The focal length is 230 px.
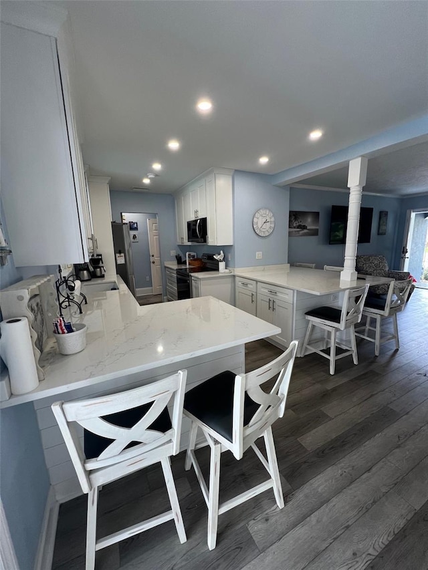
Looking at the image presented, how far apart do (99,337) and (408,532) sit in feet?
6.39

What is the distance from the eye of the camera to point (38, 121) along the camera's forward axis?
1.02 metres

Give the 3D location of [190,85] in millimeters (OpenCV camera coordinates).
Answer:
(-167, -1404, 1614)

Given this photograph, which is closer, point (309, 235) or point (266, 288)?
point (266, 288)

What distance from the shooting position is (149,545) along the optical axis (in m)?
1.14

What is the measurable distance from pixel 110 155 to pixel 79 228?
2265 mm

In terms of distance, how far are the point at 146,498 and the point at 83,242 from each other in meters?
1.52

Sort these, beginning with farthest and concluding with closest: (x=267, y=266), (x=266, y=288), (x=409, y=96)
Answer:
1. (x=267, y=266)
2. (x=266, y=288)
3. (x=409, y=96)

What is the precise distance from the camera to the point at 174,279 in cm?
474

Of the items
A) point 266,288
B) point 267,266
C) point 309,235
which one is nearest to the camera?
point 266,288

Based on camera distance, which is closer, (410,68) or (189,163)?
(410,68)

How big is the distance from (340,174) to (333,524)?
4481 mm

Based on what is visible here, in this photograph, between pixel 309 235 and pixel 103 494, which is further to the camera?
pixel 309 235

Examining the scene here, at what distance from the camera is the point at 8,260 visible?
3.38 ft

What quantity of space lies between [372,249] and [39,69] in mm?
7459

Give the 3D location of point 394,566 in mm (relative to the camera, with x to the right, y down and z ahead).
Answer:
(830, 1294, 1051)

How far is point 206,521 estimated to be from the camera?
4.06 feet

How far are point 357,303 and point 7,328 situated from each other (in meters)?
2.83

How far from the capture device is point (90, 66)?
1.41 metres

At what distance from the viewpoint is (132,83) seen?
62.2 inches

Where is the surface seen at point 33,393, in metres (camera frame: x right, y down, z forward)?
(-0.68, 0.41, 0.86)

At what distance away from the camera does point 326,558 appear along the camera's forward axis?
1.08 metres

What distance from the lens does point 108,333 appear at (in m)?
1.44
